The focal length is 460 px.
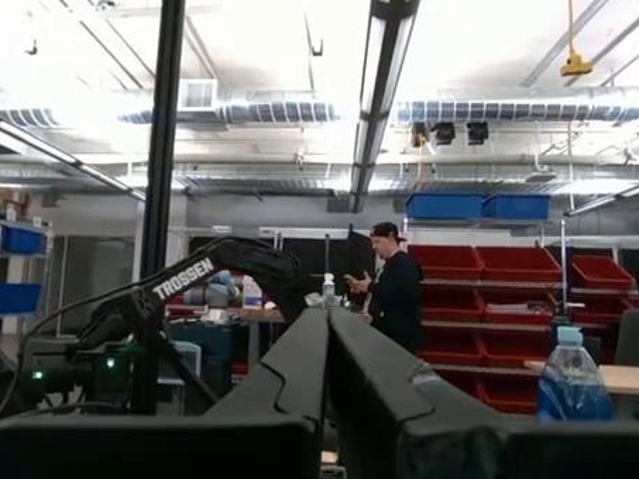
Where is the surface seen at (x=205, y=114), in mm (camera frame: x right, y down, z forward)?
(-989, -1074, 3863)

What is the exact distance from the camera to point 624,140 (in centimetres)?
479.7

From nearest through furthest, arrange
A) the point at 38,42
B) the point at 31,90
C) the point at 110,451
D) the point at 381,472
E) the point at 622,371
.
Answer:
the point at 110,451 → the point at 381,472 → the point at 622,371 → the point at 38,42 → the point at 31,90

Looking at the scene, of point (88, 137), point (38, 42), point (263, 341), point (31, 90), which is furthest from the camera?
point (88, 137)

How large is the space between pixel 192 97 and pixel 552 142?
361.3cm

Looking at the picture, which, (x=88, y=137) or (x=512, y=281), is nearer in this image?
(x=512, y=281)

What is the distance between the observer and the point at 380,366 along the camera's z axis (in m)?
0.074

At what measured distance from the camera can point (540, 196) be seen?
3.577 metres

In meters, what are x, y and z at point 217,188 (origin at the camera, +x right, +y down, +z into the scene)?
(-1.164, -0.586, 5.125)

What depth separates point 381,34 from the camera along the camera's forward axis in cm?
233.6

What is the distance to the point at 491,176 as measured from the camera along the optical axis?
16.242 feet

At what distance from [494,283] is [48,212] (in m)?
4.726

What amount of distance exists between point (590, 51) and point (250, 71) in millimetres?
2736

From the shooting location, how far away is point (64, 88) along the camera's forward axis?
12.612ft

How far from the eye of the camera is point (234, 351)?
2757mm

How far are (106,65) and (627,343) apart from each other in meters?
4.389

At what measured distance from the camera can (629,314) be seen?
3.329m

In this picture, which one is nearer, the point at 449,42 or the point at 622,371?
the point at 622,371

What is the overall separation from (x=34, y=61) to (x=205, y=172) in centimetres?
199.2

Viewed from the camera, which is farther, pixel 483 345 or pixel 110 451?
pixel 483 345

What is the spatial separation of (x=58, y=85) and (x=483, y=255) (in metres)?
3.879

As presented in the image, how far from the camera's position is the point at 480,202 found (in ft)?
11.942

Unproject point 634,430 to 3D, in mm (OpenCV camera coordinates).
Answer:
(24, 15, 37)
